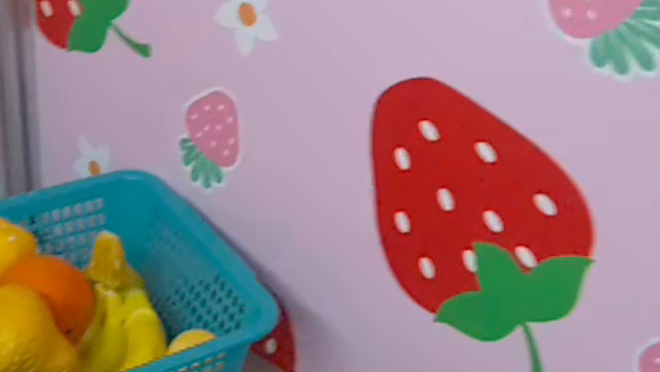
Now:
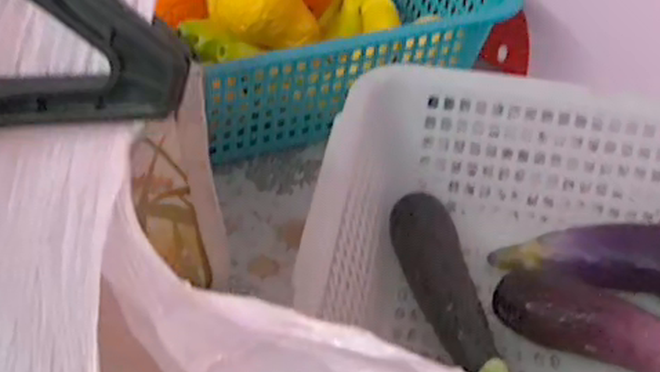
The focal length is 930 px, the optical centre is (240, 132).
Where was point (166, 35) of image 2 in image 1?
moved
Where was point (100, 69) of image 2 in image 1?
out of view
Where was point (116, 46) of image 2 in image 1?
out of view
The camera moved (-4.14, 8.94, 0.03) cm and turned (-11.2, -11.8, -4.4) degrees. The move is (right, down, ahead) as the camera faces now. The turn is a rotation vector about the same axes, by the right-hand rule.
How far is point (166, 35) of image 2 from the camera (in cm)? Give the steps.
In image 1: it moved, so can't triangulate
Depth by eye ≈ 19.7 cm
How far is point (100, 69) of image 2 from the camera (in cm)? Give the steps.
In image 1: out of view, so can't triangulate
Depth by eye ≈ 20.3 cm
